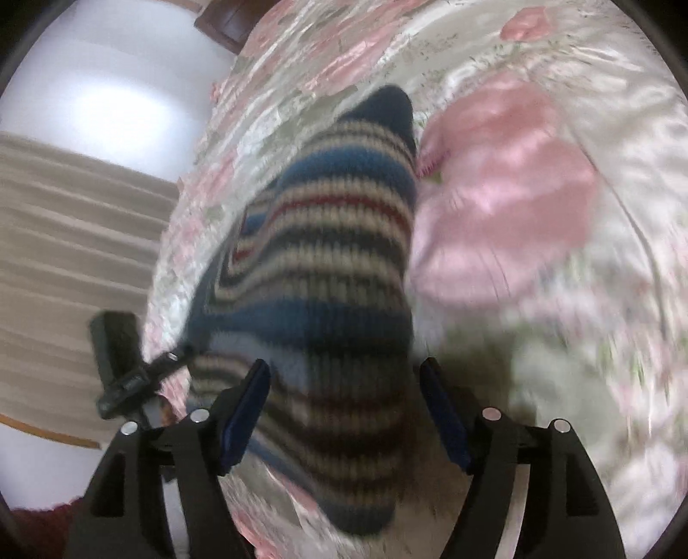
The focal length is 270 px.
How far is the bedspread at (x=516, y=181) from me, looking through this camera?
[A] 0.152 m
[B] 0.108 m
B
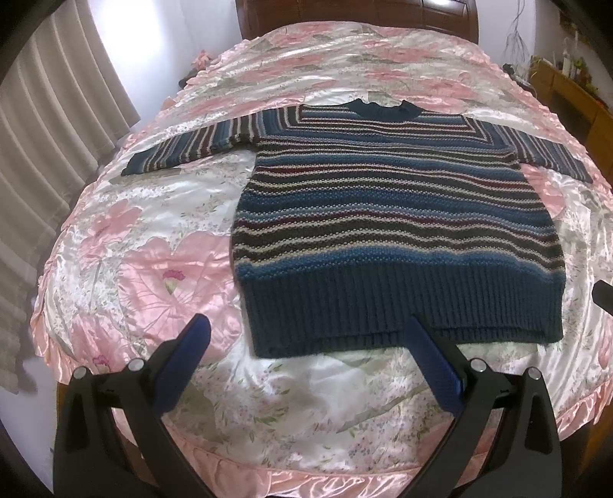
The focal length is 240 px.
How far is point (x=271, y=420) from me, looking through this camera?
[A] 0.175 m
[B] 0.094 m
A
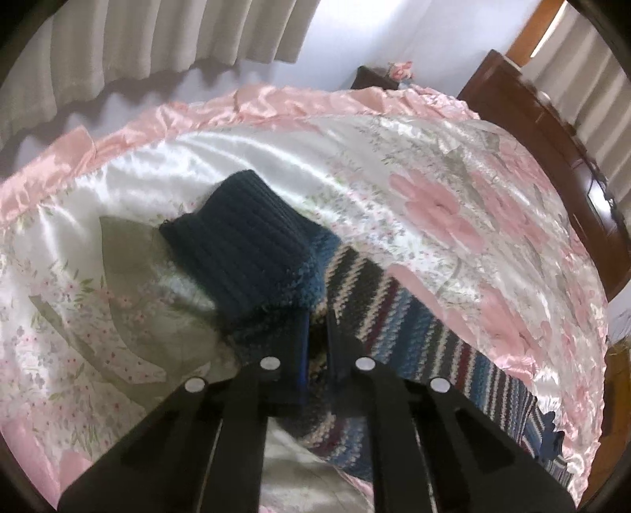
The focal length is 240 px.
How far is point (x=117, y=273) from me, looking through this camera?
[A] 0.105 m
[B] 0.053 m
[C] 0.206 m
A
